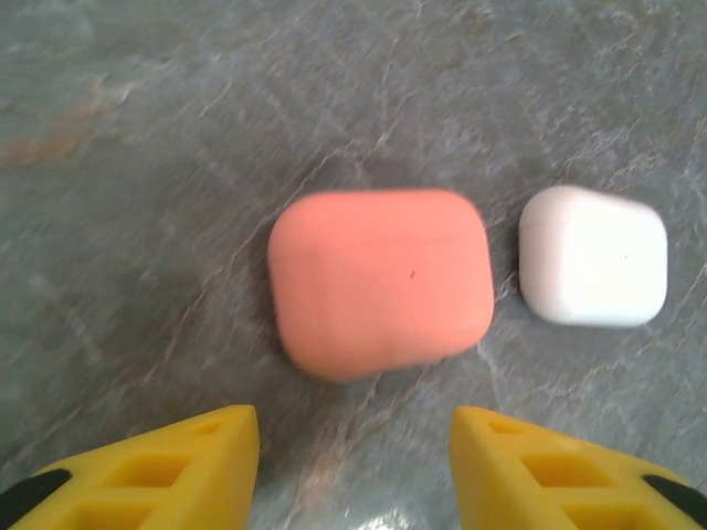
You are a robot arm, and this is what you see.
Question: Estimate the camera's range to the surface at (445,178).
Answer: Approximately 13.7 centimeters

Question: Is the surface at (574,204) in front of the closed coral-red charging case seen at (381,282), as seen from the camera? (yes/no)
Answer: No

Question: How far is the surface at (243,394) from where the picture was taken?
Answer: Approximately 10.4 centimeters

